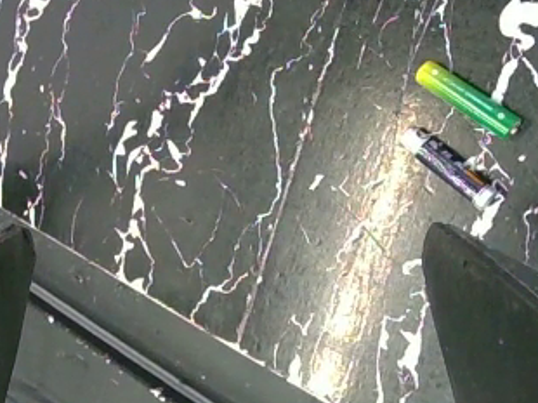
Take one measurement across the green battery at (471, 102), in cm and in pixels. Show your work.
True span ≈ 4.3 cm
Edges: (421, 68), (515, 131)
Apparent span = √((515 − 421)² + (131 − 68)²) = 113 px
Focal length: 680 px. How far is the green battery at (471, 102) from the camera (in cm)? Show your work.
Depth = focal length × true span / apparent span = 680 × 4.3 / 113 = 25.9 cm
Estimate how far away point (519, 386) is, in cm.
10.1
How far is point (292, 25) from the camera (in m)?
0.314
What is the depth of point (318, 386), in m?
0.301
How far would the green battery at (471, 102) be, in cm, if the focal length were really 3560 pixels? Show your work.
Depth = focal length × true span / apparent span = 3560 × 4.3 / 113 = 135.5 cm
